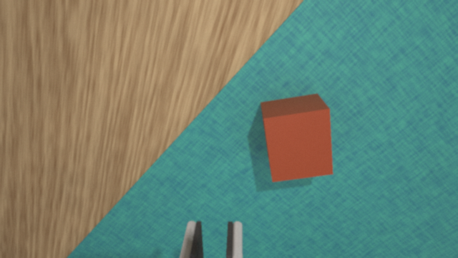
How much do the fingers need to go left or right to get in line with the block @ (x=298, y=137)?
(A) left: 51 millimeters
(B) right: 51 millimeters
B
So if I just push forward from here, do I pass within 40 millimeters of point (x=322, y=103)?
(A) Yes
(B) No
B
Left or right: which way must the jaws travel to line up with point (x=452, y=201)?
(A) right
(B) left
A
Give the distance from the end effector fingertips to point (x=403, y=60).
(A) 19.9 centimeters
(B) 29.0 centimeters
A
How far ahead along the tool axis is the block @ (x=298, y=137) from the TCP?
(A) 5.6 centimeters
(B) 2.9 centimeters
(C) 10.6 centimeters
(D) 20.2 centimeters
C
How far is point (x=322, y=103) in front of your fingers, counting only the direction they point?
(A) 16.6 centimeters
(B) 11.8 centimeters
B
